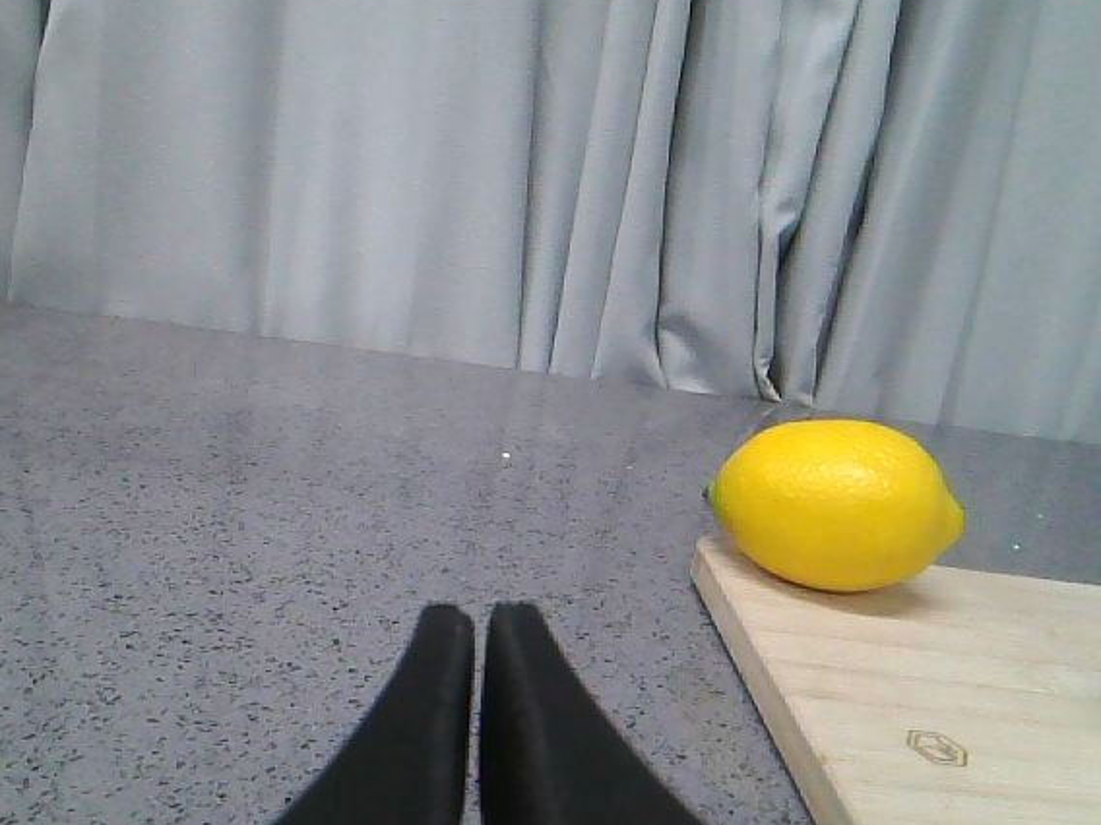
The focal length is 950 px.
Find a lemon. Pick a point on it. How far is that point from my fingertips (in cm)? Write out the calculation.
Where the fingertips would meet: pixel (478, 672), depth ~ 11.6 cm
Lemon: pixel (840, 506), depth ~ 35.0 cm
Forward = object depth - fingertip depth = 35.0 - 11.6 = 23.4 cm
Right of the fingertips ~ 13.1 cm
Down from the fingertips ~ 0.6 cm
Distance = sqrt(forward**2 + right**2 + down**2) = sqrt(23.4**2 + 13.1**2 + 0.6**2) = 26.8 cm
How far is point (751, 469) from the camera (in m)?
0.372
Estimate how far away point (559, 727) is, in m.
0.085
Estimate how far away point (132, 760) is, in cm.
26.0
